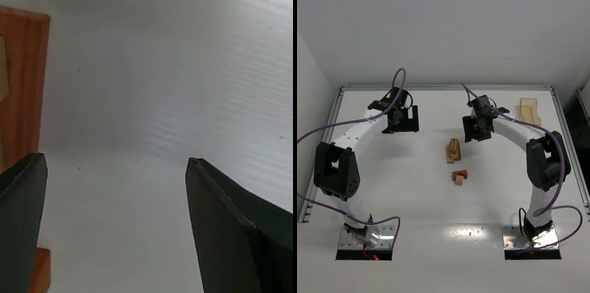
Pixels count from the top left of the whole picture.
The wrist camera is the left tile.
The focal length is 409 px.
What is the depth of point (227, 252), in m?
0.093
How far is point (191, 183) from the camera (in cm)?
13.6
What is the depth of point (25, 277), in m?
0.118
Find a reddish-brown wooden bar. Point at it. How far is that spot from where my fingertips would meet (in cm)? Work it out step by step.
Where the fingertips would meet: pixel (112, 165), depth ≈ 14.9 cm
Reddish-brown wooden bar: pixel (17, 75), depth ≈ 20.4 cm
Forward = object depth - fingertip depth = 20.4 - 14.9 = 5.5 cm
Right of the fingertips ≈ -4.9 cm
Down from the fingertips ≈ -3.7 cm
Total distance = sqrt(forward^2 + right^2 + down^2) = sqrt(5.5^2 + (-4.9)^2 + (-3.7)^2) = 8.2 cm
